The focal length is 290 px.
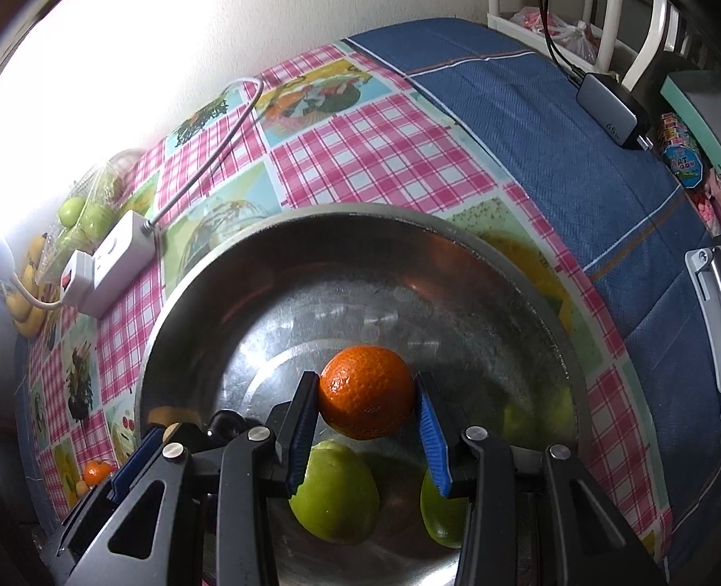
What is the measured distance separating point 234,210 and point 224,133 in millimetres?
115

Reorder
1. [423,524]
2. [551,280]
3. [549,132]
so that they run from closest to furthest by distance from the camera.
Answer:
[423,524] → [551,280] → [549,132]

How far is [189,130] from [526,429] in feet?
1.348

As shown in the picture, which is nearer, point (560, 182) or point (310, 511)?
point (310, 511)

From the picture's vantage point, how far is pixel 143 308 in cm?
18.6

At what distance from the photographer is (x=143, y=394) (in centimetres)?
12.5

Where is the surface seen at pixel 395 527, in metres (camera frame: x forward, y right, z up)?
(0.106, 0.017, -0.114)

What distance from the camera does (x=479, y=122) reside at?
0.173 meters

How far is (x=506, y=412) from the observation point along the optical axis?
11.1 centimetres

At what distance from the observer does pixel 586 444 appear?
7.4 centimetres

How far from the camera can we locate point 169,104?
25.9cm

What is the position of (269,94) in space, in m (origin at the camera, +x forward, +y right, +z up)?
(0.242, -0.096, 0.212)

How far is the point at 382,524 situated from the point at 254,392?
97mm

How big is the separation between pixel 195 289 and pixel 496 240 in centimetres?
16.6

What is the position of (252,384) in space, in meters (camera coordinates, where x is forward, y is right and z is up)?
(0.146, -0.060, -0.050)

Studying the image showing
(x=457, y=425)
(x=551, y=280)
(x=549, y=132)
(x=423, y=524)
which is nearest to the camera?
(x=457, y=425)

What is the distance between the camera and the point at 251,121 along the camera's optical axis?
225mm

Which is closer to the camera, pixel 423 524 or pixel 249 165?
pixel 423 524

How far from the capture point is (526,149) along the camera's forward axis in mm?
158

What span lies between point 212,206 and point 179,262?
0.166 feet

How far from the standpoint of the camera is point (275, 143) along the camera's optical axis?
20.4 centimetres

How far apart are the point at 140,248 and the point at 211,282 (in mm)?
114

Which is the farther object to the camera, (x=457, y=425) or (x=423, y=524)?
(x=423, y=524)
